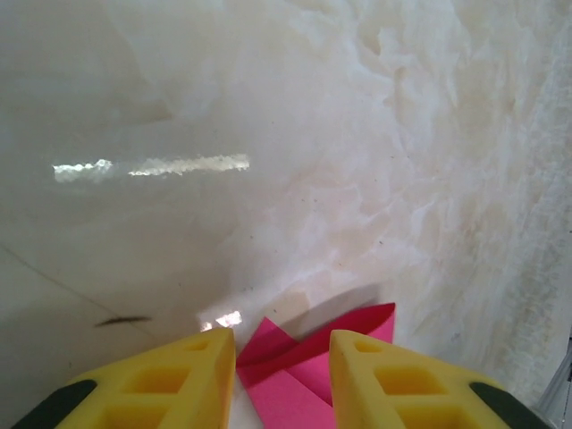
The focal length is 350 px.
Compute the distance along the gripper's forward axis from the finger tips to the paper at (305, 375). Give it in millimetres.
13 millimetres.
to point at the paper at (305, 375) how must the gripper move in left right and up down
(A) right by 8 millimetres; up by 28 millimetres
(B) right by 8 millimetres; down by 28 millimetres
B
